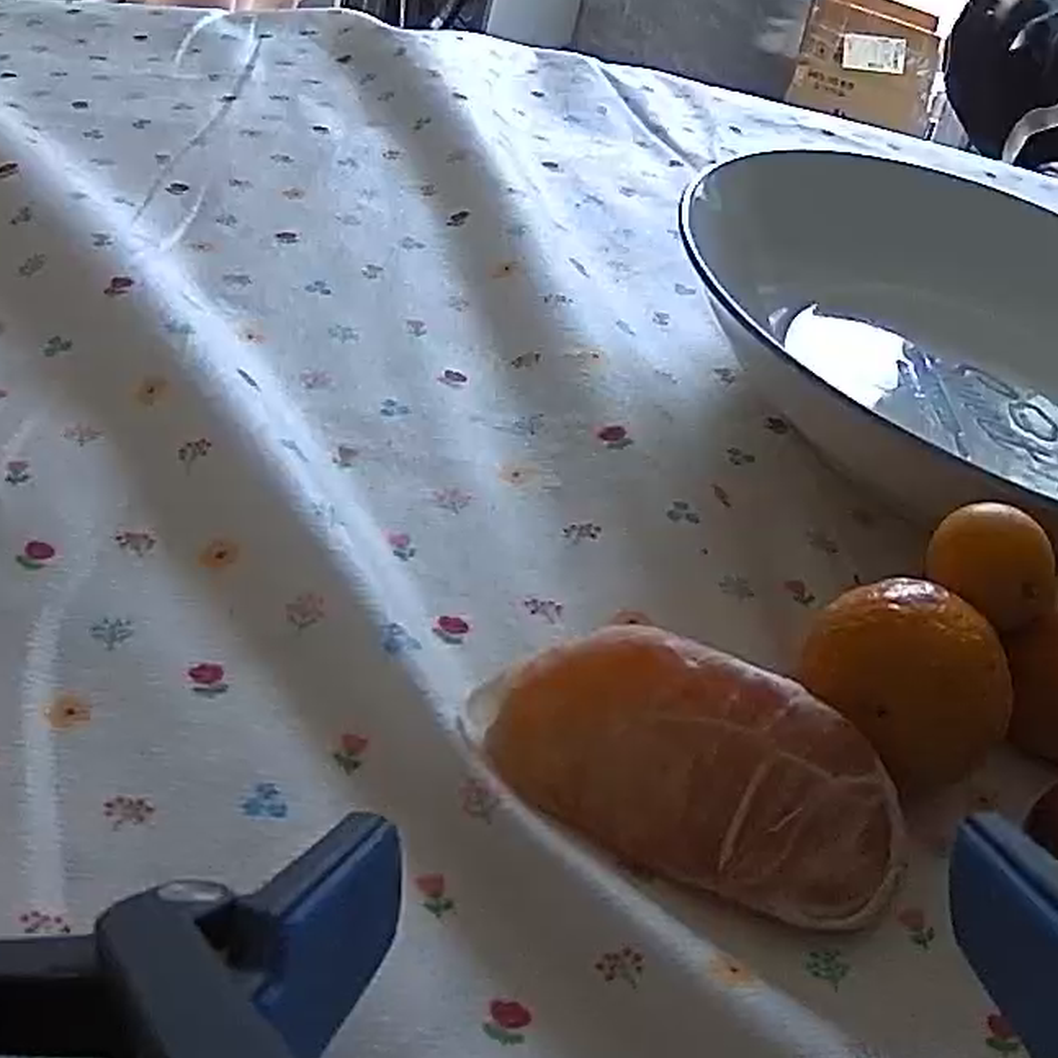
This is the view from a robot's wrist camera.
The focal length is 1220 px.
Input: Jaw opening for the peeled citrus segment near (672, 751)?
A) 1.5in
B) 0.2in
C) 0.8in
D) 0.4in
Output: A
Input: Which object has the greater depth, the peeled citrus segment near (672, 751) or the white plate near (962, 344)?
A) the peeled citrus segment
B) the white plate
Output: B
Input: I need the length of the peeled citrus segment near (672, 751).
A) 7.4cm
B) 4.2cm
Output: A
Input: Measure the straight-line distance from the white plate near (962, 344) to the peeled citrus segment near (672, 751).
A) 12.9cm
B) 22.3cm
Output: B
